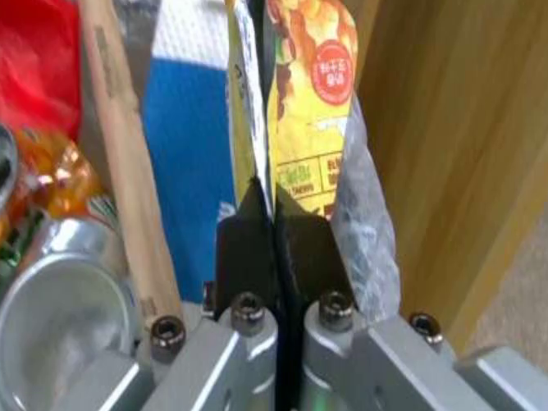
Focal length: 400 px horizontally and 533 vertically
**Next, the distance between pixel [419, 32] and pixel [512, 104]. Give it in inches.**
That's roughly 5.9 in.

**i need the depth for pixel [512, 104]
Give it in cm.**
Roughly 36.9 cm.

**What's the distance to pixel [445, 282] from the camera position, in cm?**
Approximately 45.0 cm.

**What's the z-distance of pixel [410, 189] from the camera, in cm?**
52.3 cm, roughly.

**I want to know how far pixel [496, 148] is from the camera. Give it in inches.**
The depth is 15.2 in.

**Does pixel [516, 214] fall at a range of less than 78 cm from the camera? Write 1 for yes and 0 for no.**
1

